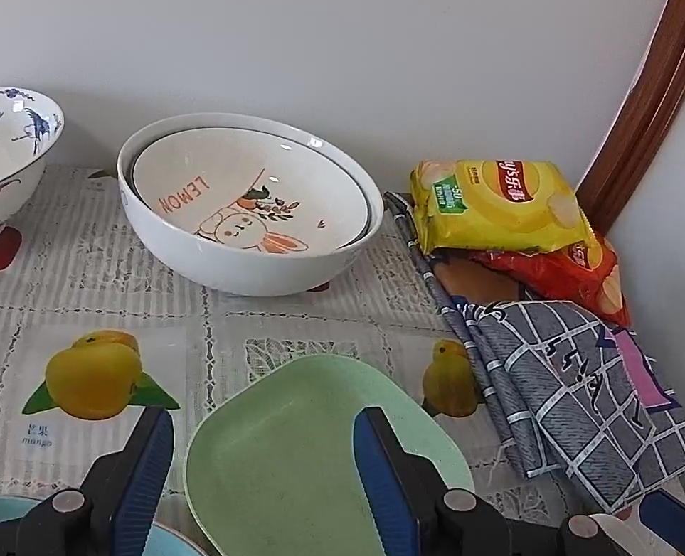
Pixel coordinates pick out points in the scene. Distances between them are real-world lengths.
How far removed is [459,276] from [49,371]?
34.8 centimetres

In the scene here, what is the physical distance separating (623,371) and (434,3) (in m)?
0.396

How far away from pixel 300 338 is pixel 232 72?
252 millimetres

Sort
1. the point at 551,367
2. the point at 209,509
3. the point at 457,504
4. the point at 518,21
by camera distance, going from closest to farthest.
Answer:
the point at 457,504 → the point at 209,509 → the point at 551,367 → the point at 518,21

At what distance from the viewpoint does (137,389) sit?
22.1 cm

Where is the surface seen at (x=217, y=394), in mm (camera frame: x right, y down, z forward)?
(-72, 69, 243)

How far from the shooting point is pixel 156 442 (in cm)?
8.8

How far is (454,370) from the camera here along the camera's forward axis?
1.065 feet

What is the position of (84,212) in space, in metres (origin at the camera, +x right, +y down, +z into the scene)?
(-0.210, -0.058, 0.314)

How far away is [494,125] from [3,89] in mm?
522

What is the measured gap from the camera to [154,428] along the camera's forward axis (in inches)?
3.56

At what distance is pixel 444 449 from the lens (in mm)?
241

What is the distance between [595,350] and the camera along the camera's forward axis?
35.0cm

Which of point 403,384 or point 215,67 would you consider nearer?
point 403,384

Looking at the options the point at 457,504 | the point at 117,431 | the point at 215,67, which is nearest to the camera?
the point at 457,504

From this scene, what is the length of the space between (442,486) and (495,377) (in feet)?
0.792

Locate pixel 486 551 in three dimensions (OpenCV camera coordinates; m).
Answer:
(0.028, 0.047, 0.064)

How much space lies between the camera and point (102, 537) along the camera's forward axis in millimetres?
56

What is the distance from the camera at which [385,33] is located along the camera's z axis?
0.382 meters

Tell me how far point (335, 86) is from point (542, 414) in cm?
34.1

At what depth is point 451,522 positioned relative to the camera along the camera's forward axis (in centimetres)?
7.3

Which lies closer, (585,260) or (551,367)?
(551,367)

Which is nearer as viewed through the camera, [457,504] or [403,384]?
[457,504]
